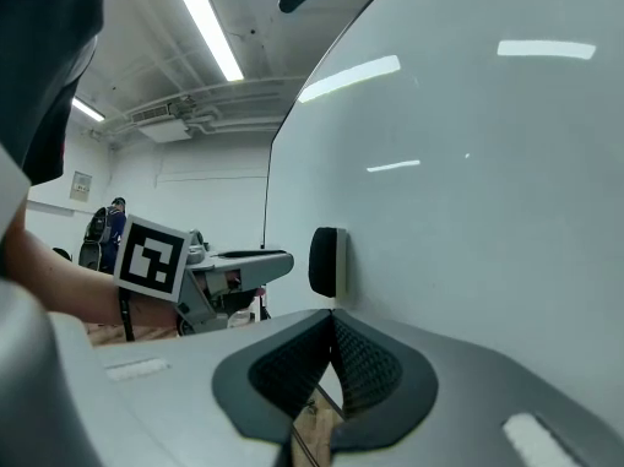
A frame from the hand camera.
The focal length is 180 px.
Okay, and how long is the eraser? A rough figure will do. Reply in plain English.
Around 0.11 m, longest side.
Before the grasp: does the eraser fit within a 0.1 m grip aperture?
Yes
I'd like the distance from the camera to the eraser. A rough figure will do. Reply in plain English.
I'd say 0.28 m.
